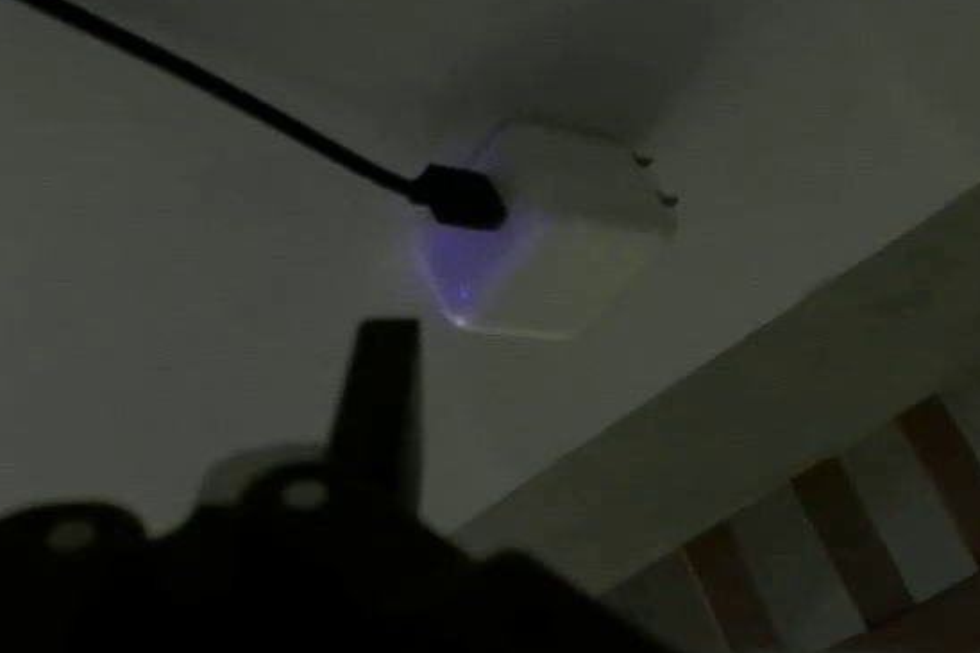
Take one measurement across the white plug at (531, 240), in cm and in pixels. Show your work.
Physical size: about 5.7 cm
Edges: (454, 321), (622, 147)
Apparent size = sqrt((622 - 454)^2 + (321 - 147)^2) = 242 px
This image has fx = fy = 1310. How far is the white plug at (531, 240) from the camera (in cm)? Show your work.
Depth = focal length * physical size / apparent size = 1310 * 5.7 / 242 = 30.9 cm
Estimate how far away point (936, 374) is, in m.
0.553
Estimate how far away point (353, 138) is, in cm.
27.9
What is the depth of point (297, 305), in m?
0.315
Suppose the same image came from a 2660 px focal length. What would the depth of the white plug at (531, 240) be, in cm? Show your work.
Depth = focal length * physical size / apparent size = 2660 * 5.7 / 242 = 62.7 cm
